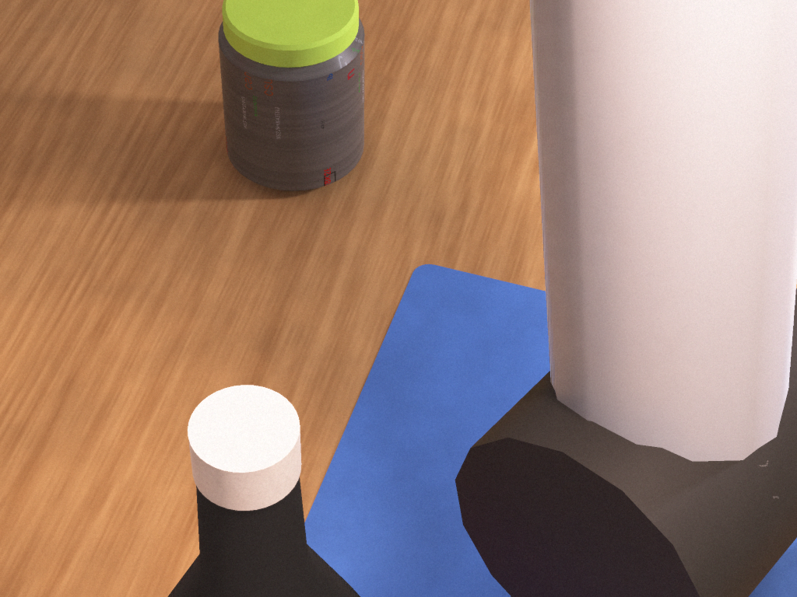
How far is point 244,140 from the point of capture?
0.928m

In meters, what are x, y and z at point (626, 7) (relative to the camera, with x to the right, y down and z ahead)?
(0.057, -0.072, 0.417)

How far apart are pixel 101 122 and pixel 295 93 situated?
6.09 inches

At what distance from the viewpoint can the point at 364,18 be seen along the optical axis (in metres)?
1.061

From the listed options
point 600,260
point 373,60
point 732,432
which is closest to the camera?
point 600,260

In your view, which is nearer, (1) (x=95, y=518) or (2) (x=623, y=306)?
(2) (x=623, y=306)

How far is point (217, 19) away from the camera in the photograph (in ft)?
3.467

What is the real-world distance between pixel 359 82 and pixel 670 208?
1.576ft

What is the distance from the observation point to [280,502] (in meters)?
0.456

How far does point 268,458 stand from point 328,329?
0.438 meters

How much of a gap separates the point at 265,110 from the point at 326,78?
3.9 centimetres

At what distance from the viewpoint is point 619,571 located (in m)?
0.534

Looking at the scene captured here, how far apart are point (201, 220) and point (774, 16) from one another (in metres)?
0.550

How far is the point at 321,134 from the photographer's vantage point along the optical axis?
91.6 centimetres

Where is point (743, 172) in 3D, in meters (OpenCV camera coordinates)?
(0.093, -0.034, 0.451)

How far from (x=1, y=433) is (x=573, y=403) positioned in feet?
1.283

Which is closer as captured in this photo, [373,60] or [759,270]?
[759,270]

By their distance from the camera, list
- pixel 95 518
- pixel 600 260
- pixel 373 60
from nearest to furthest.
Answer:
pixel 600 260 → pixel 95 518 → pixel 373 60

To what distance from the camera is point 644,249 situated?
0.467 metres

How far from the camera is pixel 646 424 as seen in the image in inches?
20.18

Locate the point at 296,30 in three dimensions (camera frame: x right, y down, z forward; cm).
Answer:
(-5.4, -14.1, 88.1)

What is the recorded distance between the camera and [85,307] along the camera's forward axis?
2.909 feet
